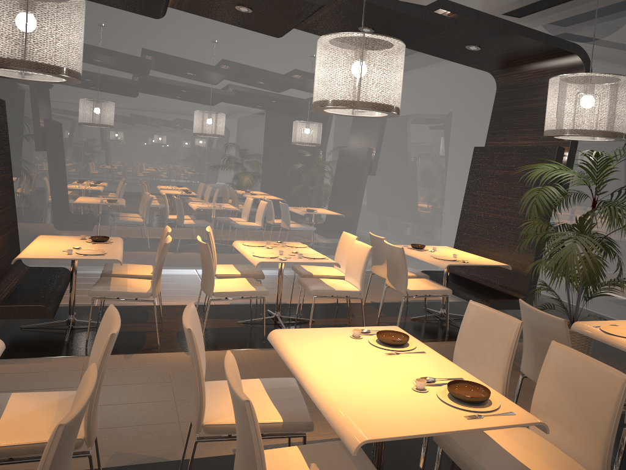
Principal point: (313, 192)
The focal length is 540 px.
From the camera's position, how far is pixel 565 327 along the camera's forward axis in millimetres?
2932

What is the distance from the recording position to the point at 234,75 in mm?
7330

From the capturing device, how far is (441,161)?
27.8ft

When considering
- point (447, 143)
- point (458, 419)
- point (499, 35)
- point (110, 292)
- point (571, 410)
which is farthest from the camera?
point (447, 143)

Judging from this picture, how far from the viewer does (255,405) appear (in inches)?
98.9

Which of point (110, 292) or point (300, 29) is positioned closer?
point (110, 292)

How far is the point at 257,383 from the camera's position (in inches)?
108

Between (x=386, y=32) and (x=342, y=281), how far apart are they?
99.7 inches

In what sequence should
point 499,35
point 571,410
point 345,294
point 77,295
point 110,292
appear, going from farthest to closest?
1. point 77,295
2. point 499,35
3. point 345,294
4. point 110,292
5. point 571,410

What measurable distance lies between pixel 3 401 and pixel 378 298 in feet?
16.0

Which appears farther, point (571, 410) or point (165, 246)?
point (165, 246)

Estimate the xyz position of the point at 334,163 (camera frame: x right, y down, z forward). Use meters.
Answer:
(0.32, -0.43, 7.89)

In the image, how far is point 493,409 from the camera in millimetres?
2044

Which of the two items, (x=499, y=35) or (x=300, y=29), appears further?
(x=300, y=29)

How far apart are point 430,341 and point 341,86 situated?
2.81 m

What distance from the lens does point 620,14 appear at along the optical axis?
6.47 meters

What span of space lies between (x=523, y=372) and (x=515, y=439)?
1037 mm

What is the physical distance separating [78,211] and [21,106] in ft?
4.67

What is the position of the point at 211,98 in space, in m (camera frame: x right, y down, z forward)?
(-1.36, -1.26, 7.26)

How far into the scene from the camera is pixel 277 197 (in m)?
7.65

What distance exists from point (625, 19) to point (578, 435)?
5774 millimetres

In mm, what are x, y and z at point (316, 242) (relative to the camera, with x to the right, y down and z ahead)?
(58, 733, 7896)

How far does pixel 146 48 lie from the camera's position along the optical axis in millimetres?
6941
